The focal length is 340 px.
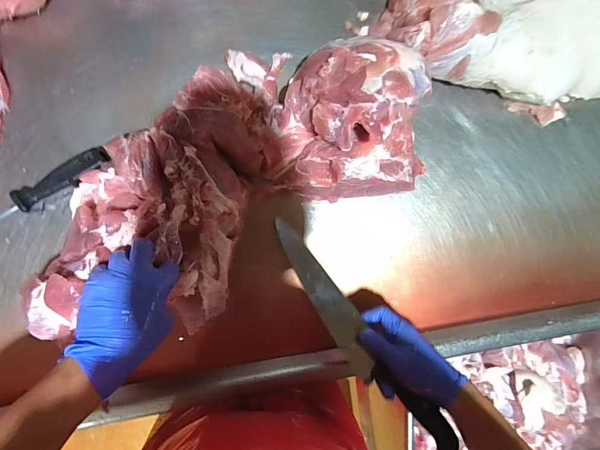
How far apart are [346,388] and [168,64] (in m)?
1.02

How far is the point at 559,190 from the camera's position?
0.57 m

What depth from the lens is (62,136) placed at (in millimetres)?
461

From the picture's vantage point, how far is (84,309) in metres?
0.33

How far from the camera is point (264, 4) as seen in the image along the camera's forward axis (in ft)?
1.69

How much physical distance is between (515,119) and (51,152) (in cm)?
71.3

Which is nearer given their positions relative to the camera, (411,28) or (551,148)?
(411,28)

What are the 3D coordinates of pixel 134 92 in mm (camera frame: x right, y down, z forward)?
(-236, -189, 480)

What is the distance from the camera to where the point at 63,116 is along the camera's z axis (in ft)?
1.52

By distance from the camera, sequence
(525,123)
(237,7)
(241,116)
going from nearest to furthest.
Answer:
(241,116), (237,7), (525,123)

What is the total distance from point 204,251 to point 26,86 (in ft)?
1.11

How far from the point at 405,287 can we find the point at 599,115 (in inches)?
17.97

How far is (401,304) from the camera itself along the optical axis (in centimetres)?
53.2

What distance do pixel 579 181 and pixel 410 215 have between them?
314 mm

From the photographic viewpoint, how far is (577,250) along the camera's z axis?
0.58 meters

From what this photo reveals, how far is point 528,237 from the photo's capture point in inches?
22.17

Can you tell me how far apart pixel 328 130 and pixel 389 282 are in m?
0.26

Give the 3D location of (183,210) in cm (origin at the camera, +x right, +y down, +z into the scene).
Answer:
(-14.6, -1.9, 42.0)

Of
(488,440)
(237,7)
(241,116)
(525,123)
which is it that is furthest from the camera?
(525,123)

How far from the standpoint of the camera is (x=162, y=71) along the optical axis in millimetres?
487

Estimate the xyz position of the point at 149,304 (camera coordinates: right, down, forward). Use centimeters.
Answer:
(-15.6, 8.2, 34.8)

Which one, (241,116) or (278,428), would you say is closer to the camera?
(278,428)

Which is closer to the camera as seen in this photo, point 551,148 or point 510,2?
point 510,2
